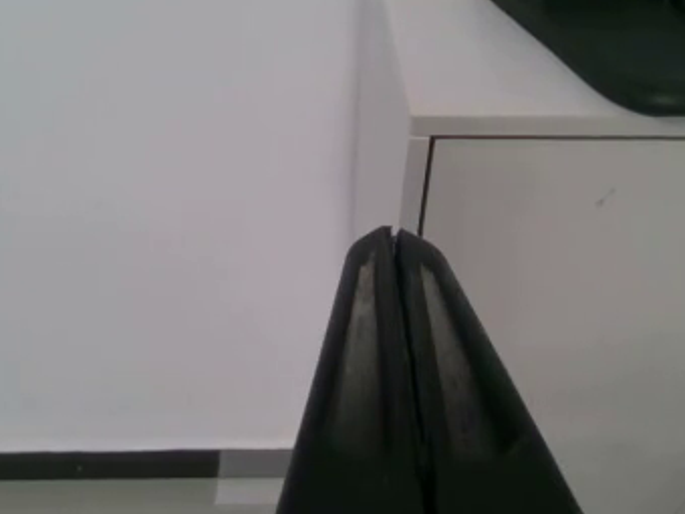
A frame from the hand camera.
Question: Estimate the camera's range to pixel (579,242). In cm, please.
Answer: 28.8 centimeters

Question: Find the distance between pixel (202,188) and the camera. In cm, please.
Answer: 56.5 centimeters

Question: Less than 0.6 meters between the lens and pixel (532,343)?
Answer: Yes

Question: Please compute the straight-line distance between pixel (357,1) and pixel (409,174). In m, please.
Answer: 0.263 meters

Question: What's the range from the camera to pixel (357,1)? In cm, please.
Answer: 47.1 centimeters

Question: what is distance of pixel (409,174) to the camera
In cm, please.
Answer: 25.6 centimeters

